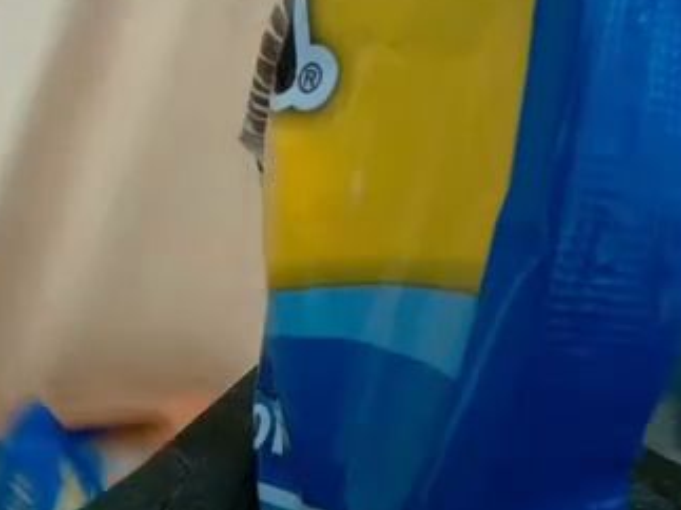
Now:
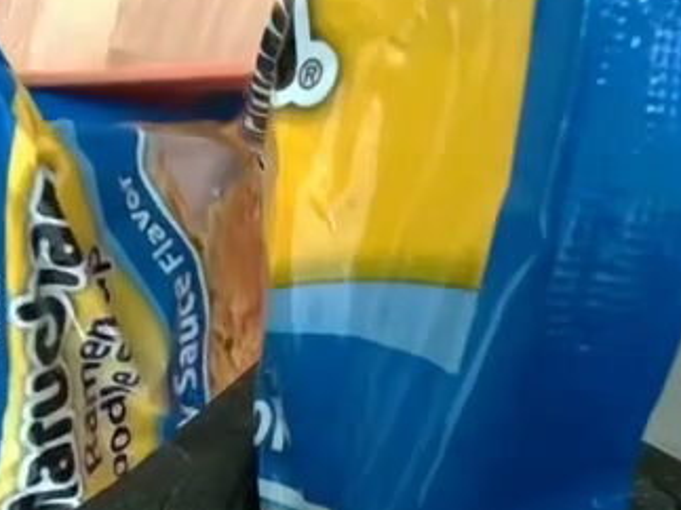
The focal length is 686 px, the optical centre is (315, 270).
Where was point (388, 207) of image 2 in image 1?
moved
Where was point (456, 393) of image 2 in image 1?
moved
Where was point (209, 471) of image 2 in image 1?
on the gripper
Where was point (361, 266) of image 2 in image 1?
moved
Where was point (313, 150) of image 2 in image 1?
moved
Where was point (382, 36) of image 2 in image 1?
moved
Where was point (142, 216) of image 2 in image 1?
hidden
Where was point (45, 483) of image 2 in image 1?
out of view
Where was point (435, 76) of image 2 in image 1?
moved
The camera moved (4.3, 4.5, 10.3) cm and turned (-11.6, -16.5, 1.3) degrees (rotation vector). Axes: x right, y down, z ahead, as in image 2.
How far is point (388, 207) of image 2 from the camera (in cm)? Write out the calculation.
Same point in image 1: it moved, so can't triangulate
Estimated depth ≈ 6.2 cm
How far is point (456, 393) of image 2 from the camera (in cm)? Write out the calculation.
Same point in image 1: it moved, so can't triangulate
Estimated depth ≈ 6.1 cm
